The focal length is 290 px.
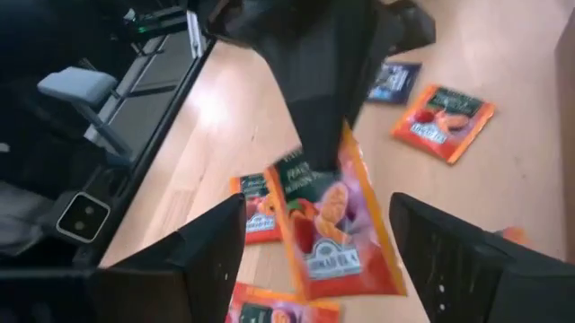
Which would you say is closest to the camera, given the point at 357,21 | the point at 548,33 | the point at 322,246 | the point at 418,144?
the point at 357,21

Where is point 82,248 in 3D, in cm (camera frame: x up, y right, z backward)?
(-9.7, -22.2, -31.6)

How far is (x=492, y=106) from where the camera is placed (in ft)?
0.88

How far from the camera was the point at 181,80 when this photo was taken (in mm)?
472

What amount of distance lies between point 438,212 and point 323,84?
68mm

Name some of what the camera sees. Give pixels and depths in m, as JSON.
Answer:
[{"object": "red-orange tea sachet", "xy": [337, 223], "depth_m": 0.132}]

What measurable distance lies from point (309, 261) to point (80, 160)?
473mm

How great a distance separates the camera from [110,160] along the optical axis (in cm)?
37.0

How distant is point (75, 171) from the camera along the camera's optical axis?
0.46 meters

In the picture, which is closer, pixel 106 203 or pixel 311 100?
pixel 311 100

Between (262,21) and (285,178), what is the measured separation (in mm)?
79

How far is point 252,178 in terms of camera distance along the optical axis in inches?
11.98

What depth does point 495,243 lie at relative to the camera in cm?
6.9

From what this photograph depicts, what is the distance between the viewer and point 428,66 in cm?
32.6

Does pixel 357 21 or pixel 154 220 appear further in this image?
pixel 154 220

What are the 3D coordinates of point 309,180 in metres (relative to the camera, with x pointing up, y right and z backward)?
(-0.010, 0.011, -0.146)

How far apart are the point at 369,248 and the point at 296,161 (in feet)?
0.19

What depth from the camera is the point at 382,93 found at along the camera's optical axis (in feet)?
1.04
